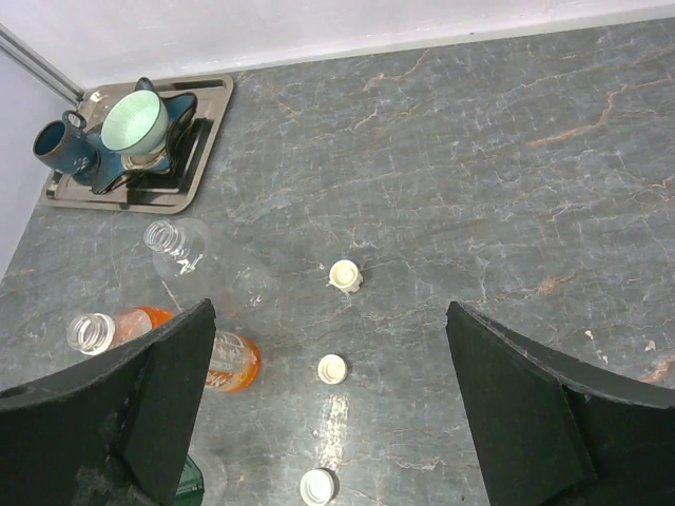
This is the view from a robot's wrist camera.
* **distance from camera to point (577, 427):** 0.071 m.
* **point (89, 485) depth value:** 0.073 m.
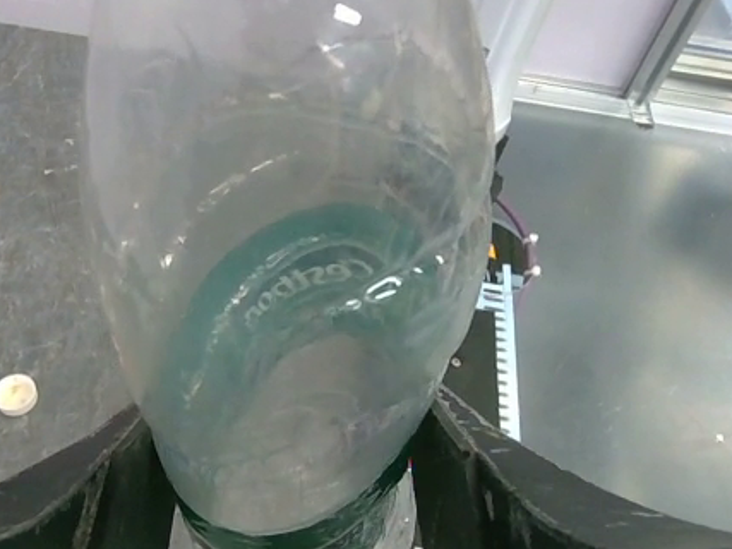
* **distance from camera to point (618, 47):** 0.821 m.
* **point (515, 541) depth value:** 0.078 m.
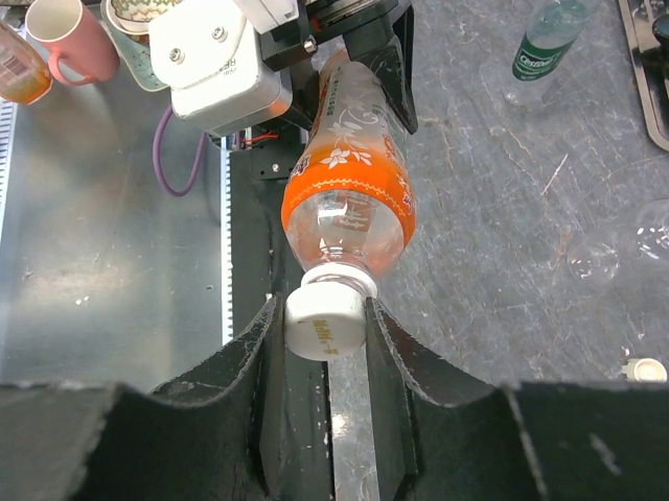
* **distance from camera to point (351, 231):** 0.168 m.
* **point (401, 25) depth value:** 0.241 m.
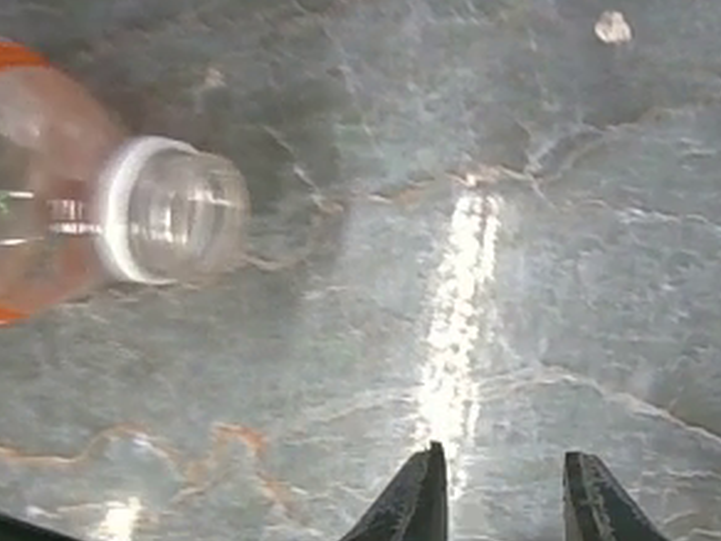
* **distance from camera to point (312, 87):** 0.237 m.
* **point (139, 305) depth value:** 0.257 m.
